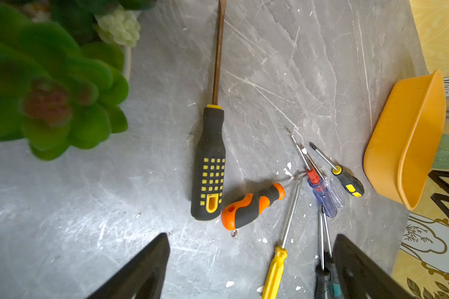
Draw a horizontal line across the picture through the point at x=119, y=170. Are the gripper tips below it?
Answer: Yes.
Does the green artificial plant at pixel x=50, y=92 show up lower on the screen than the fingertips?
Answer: No.
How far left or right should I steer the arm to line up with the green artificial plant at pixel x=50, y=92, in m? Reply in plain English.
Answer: From here, 0.077 meters left.
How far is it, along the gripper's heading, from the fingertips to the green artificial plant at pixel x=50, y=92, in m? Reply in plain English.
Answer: Close to 0.008 meters.
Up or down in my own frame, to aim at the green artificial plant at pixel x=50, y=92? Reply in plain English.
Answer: Up.
